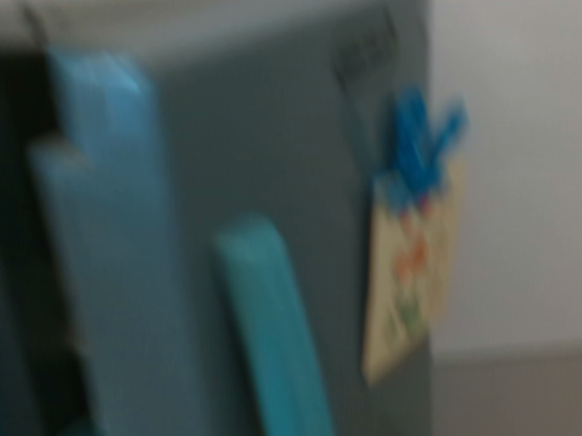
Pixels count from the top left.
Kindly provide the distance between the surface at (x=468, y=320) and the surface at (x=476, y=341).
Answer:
Approximately 1.8 centimetres.
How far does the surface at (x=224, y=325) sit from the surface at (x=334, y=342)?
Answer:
Approximately 6.9 centimetres.
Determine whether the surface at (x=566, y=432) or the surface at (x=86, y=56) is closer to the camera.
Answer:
The surface at (x=86, y=56).
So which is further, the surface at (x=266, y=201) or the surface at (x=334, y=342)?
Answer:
The surface at (x=334, y=342).
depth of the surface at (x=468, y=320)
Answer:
Approximately 50.3 centimetres.
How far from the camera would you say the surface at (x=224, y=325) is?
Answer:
Approximately 20.7 centimetres.
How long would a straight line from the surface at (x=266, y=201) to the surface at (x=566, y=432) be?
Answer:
Approximately 40.3 centimetres.
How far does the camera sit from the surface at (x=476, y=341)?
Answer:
Approximately 50.9 centimetres.
